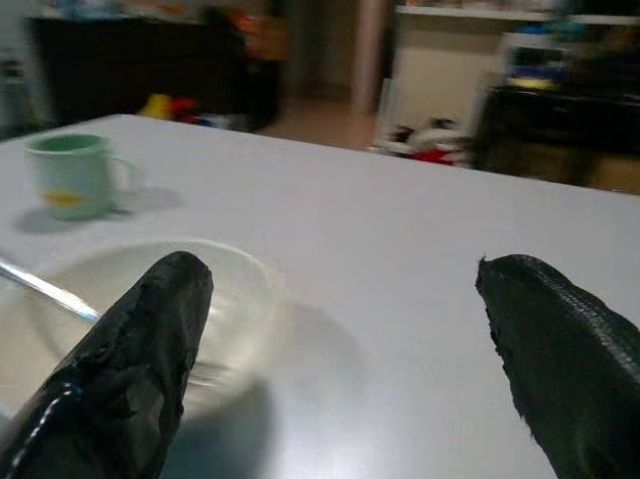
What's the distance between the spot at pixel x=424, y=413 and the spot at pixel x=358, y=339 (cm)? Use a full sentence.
Between the spot at pixel x=424, y=413 and the spot at pixel x=358, y=339, the distance is 7.4 cm.
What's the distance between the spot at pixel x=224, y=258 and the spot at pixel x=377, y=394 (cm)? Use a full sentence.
Between the spot at pixel x=224, y=258 and the spot at pixel x=377, y=394, the distance is 14.2 cm.
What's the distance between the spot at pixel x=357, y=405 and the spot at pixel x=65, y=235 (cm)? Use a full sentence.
Between the spot at pixel x=357, y=405 and the spot at pixel x=65, y=235, the distance is 35.6 cm.
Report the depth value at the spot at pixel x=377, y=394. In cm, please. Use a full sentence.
The spot at pixel x=377, y=394 has a depth from the camera of 27.3 cm.
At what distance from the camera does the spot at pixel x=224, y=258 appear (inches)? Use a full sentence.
The distance from the camera to the spot at pixel x=224, y=258 is 11.9 in.
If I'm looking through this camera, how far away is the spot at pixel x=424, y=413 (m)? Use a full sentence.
From the viewpoint of this photo, the spot at pixel x=424, y=413 is 0.262 m away.
